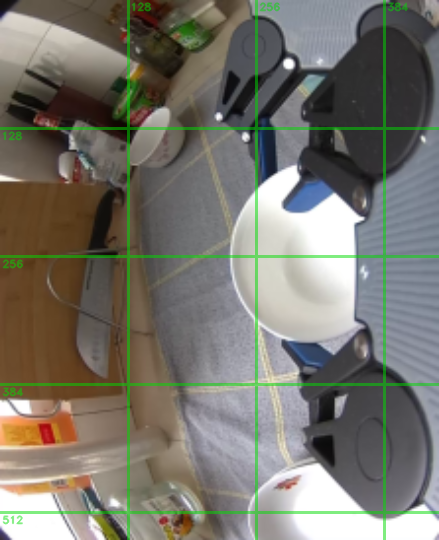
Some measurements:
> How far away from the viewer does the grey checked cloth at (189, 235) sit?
roughly 32.5 centimetres
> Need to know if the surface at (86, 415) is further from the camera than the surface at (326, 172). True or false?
true
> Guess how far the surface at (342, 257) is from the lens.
roughly 14.5 centimetres
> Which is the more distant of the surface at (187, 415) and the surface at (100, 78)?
the surface at (100, 78)
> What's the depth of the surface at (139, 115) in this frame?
roughly 43.9 centimetres
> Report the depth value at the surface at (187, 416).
roughly 27.5 centimetres
